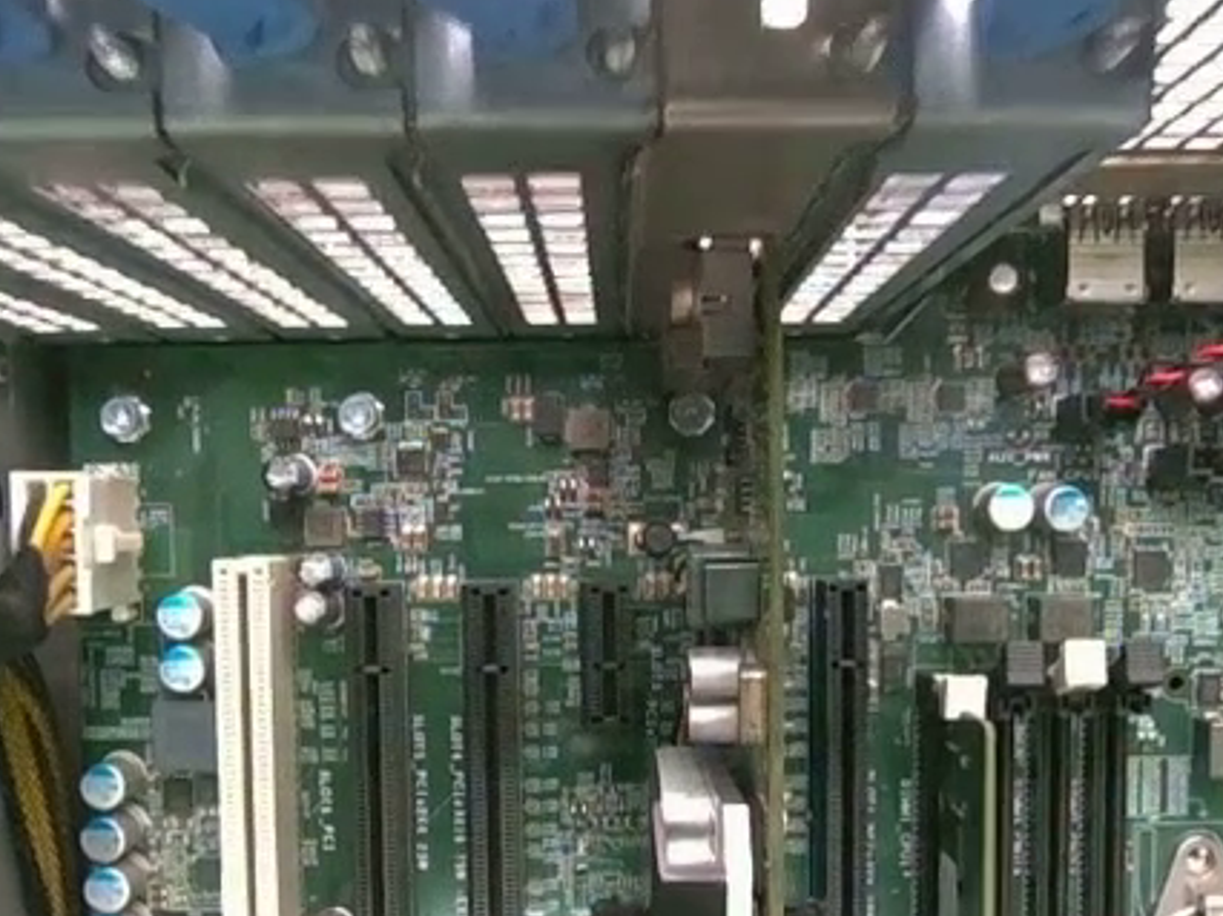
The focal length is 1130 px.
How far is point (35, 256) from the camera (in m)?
0.14
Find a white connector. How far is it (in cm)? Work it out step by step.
Position in the image: (107, 535)
Endpoints: (76, 472), (76, 613)
Apparent span = 613 - 472 = 141 px
True span ~ 2.2 cm
Distance from the camera = focal length * true span / apparent span = 1130 * 2.2 / 141 = 17.6 cm
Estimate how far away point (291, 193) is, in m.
0.11
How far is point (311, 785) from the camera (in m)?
0.20
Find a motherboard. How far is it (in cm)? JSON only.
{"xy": [1172, 730], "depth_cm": 20.6}
